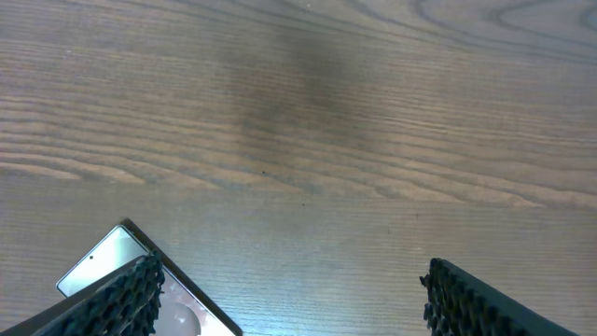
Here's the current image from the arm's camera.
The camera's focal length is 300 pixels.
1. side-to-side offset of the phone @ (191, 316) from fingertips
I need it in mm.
In the left-right direction, the phone @ (191, 316) is displaced from the claw by 100 mm left.
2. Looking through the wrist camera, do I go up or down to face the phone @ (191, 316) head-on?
In the gripper's camera frame, the direction toward the phone @ (191, 316) is down.
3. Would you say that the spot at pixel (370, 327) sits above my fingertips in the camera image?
No.
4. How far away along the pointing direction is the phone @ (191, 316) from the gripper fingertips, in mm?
Along the tool axis, the phone @ (191, 316) sits beyond the tool tip by 118 mm.
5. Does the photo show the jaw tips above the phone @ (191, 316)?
Yes.
